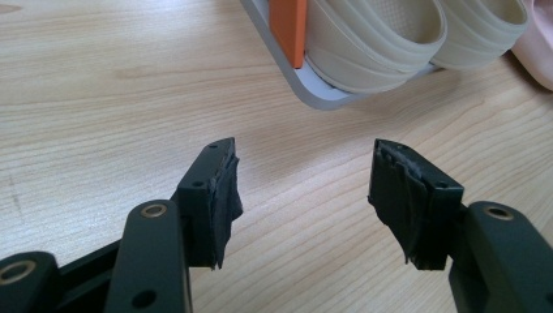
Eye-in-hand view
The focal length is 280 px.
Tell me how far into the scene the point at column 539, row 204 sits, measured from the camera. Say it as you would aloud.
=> Two hundred forty-six millimetres
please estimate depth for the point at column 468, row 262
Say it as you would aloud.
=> Sixty-seven millimetres
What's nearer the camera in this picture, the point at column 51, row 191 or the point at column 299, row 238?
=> The point at column 51, row 191
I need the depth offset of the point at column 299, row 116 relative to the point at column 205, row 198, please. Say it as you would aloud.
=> One hundred twenty-two millimetres
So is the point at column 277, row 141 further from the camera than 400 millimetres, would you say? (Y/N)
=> N
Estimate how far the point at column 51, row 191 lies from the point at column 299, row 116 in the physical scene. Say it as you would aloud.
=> One hundred forty-two millimetres
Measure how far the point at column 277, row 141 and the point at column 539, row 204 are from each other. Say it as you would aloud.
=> Two hundred forty-four millimetres
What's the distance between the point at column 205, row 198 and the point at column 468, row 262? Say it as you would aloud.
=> Sixty-six millimetres
